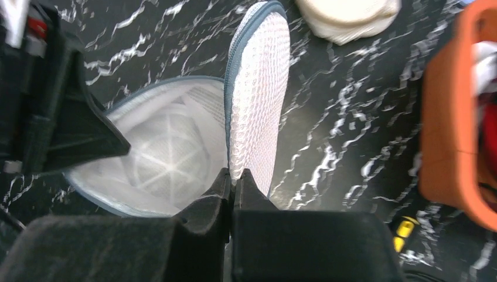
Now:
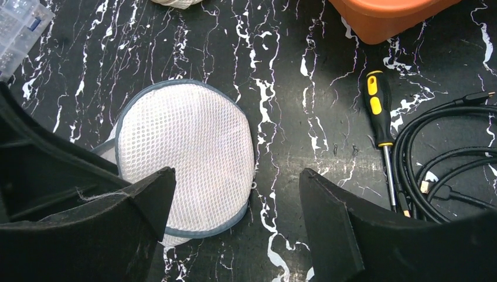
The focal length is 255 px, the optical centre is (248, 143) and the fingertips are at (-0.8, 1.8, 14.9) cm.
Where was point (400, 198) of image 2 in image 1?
out of view
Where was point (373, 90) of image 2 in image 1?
[403, 232]
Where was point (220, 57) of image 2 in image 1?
[313, 101]
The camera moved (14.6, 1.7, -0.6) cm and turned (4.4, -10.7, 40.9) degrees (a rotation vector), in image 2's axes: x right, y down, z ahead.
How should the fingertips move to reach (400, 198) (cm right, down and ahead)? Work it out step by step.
Same point in image 1: out of view, so can't triangulate
Depth by eye ≈ 25.3 cm
Right of the camera = (x - centre x) × depth / focal length = (400 - 248) × 25.3 / 255 = 15.1 cm
Down from the camera = (y - centre y) × depth / focal length = (198 - 143) × 25.3 / 255 = 5.5 cm
From the fingertips = (right, down, depth) - fingertips = (15.1, 5.5, 25.3) - (-0.8, 1.8, 14.9) = (15.9, 3.7, 10.4) cm
Would closing now pinch that exact spot? no
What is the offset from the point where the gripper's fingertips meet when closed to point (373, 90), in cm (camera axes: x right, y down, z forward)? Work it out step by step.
Same point in image 1: (403, 232)
Lens distortion: small
Corrected for the turn = (403, 232) rotated by (-4.4, 10.7, -40.9) degrees = (510, 104)
Disparity in x = 510 - 373 = 137 px
Pixels from centre = 510 - 248 = 262 px
Depth = (focal length × move right - pixels from centre × move ahead) / disparity = (255 × 14.6 - 262 × (-0.6)) / 137 = (3723 - (-157.2)) / 137 = 3880.2 / 137 = 28.3 cm
Right of the camera = (x - centre x) × depth / focal length = (373 - 248) × 28.3 / 255 = 13.9 cm
Down from the camera = (y - centre y) × depth / focal length = (90 - 143) × 28.3 / 255 = -5.9 cm
From the fingertips = (right, down, depth) - fingertips = (13.9, -5.9, 28.3) - (-0.8, 1.8, 14.9) = (14.7, -7.7, 13.4) cm
Would closing now pinch that exact spot? no
